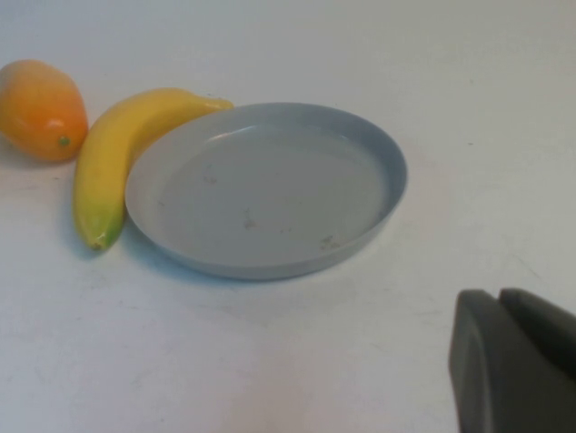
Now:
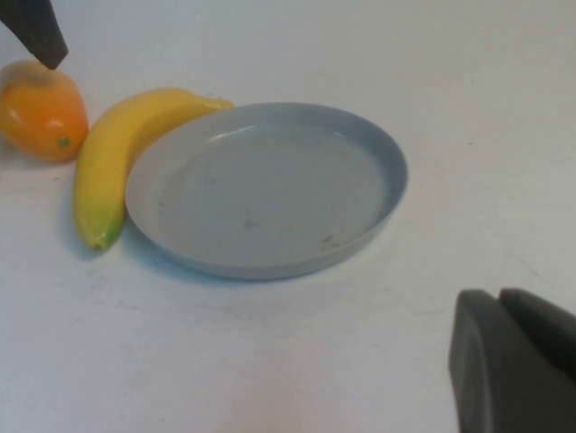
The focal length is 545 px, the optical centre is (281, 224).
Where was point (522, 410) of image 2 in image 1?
on the gripper
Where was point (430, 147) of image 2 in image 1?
[429, 148]
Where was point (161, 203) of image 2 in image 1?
[161, 203]
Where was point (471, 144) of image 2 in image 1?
[470, 145]
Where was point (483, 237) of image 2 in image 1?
[483, 238]
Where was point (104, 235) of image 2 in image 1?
[104, 235]
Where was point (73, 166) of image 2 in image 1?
[72, 165]
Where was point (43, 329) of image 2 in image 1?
[43, 329]
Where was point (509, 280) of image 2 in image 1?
[508, 280]
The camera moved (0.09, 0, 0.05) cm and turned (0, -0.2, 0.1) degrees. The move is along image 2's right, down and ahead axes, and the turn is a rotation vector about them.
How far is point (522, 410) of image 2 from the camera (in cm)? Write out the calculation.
In image 1: it moves with the camera, so can't triangulate
Depth by eye ~ 7.0 cm
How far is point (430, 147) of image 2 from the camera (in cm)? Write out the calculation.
In image 1: (429, 148)
Lens distortion: small
Without the rotation = (429, 148) rotated by (0, 0.2, -0.1) degrees = (431, 148)
Disparity in x = 431 - 430 = 1 px, too small to triangulate
Depth by eye ~ 40.8 cm
